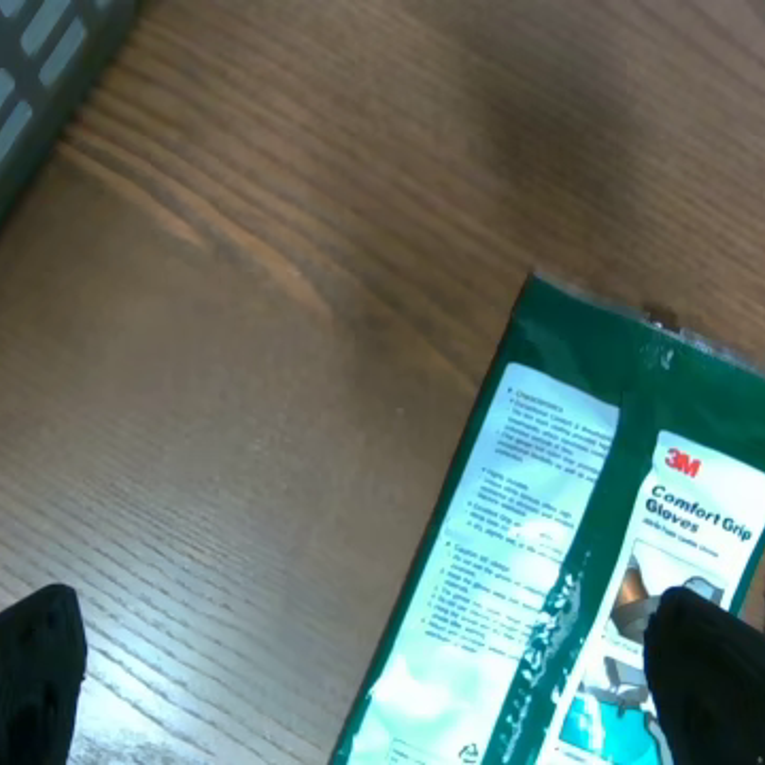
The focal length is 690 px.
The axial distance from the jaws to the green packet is 17.1 cm.
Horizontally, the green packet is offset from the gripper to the right.
